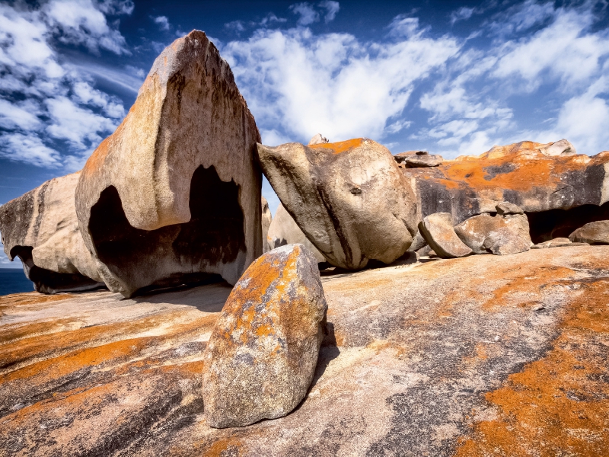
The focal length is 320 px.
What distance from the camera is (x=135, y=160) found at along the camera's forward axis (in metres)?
3.81

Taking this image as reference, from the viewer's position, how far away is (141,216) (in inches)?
151

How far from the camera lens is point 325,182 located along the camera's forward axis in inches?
228

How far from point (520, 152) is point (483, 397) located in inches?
400

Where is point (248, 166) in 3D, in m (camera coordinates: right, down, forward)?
(-1.06, -1.18, 6.09)

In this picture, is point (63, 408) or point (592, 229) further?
point (592, 229)

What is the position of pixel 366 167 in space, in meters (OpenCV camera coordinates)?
(1.14, -1.11, 5.91)

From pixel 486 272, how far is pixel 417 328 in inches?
67.9

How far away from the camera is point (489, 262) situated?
4500 millimetres

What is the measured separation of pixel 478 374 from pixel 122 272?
19.9ft

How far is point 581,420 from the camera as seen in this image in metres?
1.52

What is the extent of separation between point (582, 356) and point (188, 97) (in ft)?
15.2

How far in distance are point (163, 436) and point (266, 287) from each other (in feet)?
3.44

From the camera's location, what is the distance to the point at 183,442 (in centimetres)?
179

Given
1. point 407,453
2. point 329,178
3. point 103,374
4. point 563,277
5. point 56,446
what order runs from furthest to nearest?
point 329,178 > point 563,277 > point 103,374 > point 56,446 > point 407,453

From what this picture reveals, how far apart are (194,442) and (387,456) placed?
104 centimetres

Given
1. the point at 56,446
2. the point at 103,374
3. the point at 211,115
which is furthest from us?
the point at 211,115

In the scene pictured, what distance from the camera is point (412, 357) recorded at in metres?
2.37

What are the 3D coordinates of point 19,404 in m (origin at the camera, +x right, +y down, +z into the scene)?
(-2.12, 1.31, 2.38)

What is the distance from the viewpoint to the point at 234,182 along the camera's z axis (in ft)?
18.9

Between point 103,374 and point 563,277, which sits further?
point 563,277

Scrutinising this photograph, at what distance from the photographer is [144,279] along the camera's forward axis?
643 centimetres

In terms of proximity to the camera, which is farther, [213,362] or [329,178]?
[329,178]
